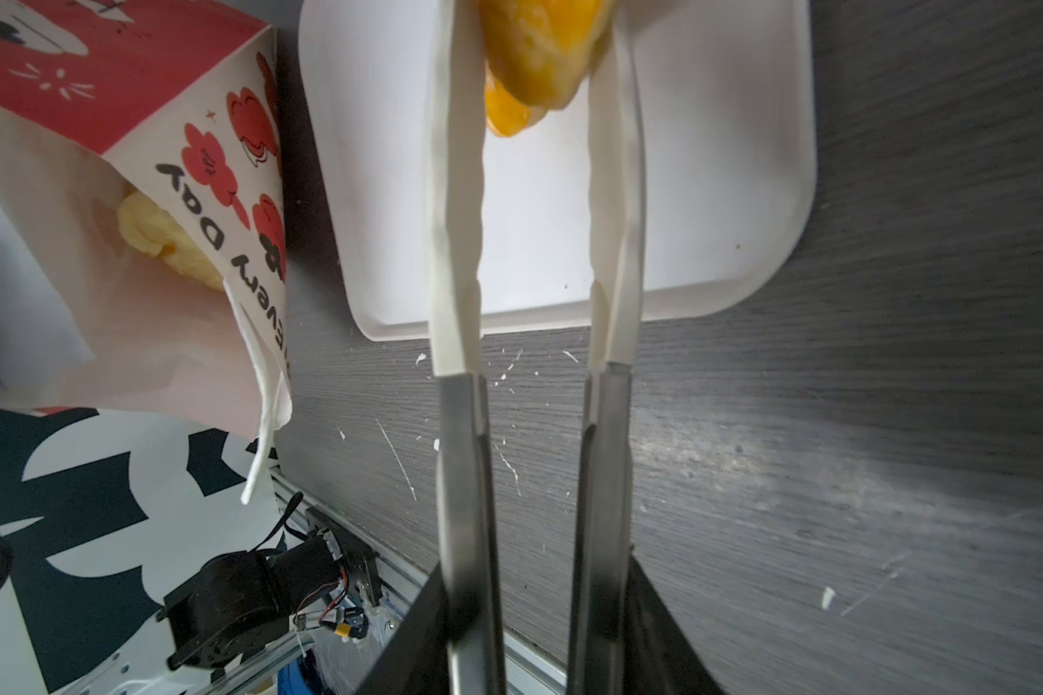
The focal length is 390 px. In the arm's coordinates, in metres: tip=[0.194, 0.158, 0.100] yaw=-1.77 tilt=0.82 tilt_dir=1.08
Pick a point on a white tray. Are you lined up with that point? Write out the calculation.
White tray: pixel (723, 43)
Going straight down, the gripper lands at: (695, 440)
Error right in the picture ≈ -0.001 m
Error up in the picture ≈ 0.126 m
Picture right, in the arm's axes = (cos(yaw), sin(yaw)) = (cos(-1.77), sin(-1.77)) = (-0.198, -0.980)
Picture up, in the arm's axes = (-sin(yaw), cos(yaw)) = (0.980, -0.198)
Move = error right · picture right + error up · picture up = -0.001 · (-0.198, -0.980) + 0.126 · (0.980, -0.198) = (0.124, -0.024) m
Goal = tip + move = (0.194, 0.158) + (0.124, -0.024) = (0.318, 0.134) m
Distance to move = √(0.124² + (-0.024)²) = 0.126 m
Lined up (within 0.02 m)? 0.126 ≥ 0.02, so no
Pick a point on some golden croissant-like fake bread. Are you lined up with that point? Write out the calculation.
Golden croissant-like fake bread: pixel (154, 232)
Going straight down, the gripper lands at: (695, 440)
Error right in the picture ≈ -0.349 m
Error up in the picture ≈ 0.076 m
Picture right, in the arm's axes = (cos(yaw), sin(yaw)) = (cos(-1.77), sin(-1.77)) = (-0.198, -0.980)
Picture up, in the arm's axes = (-sin(yaw), cos(yaw)) = (0.980, -0.198)
Move = error right · picture right + error up · picture up = -0.349 · (-0.198, -0.980) + 0.076 · (0.980, -0.198) = (0.144, 0.327) m
Goal = tip + move = (0.194, 0.158) + (0.144, 0.327) = (0.338, 0.485) m
Distance to move = √(0.144² + 0.327²) = 0.357 m
Lined up (within 0.02 m)? 0.357 ≥ 0.02, so no
